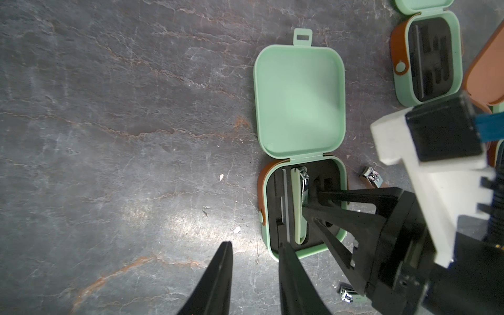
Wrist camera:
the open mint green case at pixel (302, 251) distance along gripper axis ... 7.6 cm
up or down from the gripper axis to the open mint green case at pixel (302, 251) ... Down
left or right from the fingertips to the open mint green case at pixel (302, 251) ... Right
